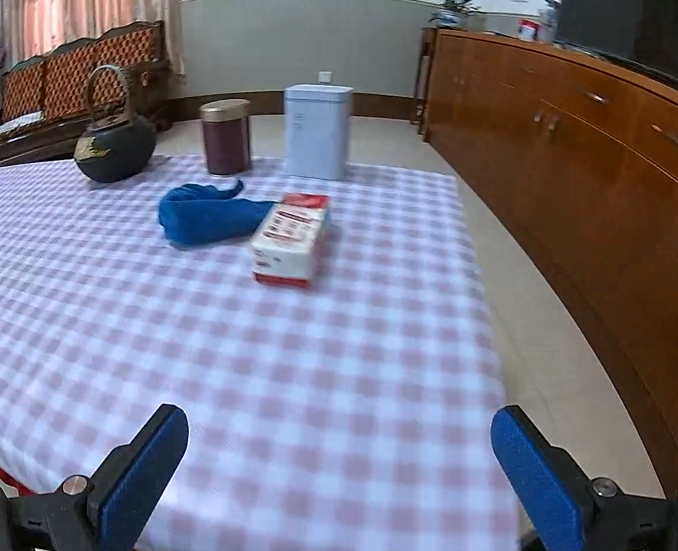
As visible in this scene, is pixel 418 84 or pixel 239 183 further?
pixel 418 84

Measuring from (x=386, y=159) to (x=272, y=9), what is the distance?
1.414m

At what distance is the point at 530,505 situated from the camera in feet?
0.233

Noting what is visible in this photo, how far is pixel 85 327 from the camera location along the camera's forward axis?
25.0 centimetres

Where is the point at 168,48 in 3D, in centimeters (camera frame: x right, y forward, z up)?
(-117.8, 196.7, 161.4)

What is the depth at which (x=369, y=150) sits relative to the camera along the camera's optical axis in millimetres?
1922

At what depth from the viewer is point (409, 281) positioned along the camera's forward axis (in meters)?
0.316

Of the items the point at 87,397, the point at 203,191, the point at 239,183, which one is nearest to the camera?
the point at 87,397

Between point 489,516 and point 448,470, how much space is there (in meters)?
0.038

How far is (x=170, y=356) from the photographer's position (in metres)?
0.236

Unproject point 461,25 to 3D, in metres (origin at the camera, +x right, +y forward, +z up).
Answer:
(0.802, 1.884, 1.676)

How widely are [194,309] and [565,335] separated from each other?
1.008 m

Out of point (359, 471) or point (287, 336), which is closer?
point (359, 471)

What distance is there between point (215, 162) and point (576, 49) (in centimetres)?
149.2

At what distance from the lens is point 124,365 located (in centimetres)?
22.5

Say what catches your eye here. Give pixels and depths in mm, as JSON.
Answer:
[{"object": "checked tablecloth", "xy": [229, 367], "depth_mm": 233}, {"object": "black iron teapot", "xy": [114, 152], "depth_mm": 442}, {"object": "dark red canister", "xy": [225, 137], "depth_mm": 455}, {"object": "pale blue tin", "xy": [317, 131], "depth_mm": 442}, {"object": "crumpled blue cloth", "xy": [208, 217], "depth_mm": 338}]

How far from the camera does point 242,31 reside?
2.041 metres

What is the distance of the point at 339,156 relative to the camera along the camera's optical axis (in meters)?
0.461
